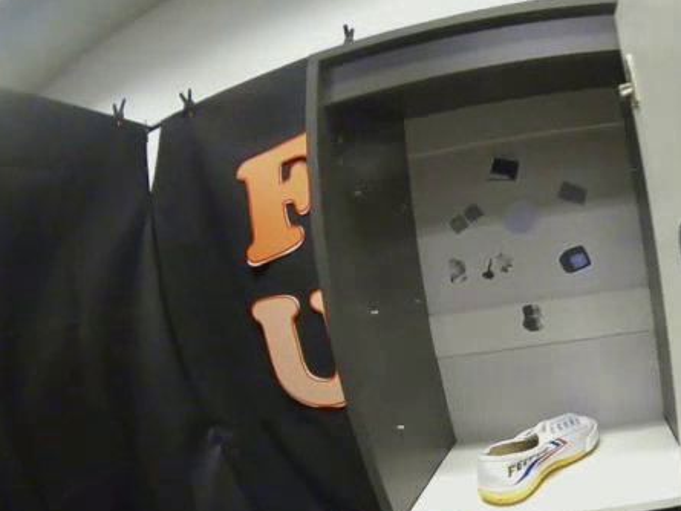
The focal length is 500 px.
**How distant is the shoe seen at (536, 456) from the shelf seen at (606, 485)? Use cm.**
9.7

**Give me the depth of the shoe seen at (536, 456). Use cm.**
53.0

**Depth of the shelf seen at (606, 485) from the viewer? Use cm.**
46.3

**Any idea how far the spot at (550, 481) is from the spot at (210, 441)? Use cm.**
101.8

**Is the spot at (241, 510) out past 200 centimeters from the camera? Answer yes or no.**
no

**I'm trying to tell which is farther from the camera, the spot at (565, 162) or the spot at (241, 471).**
spot at (241, 471)

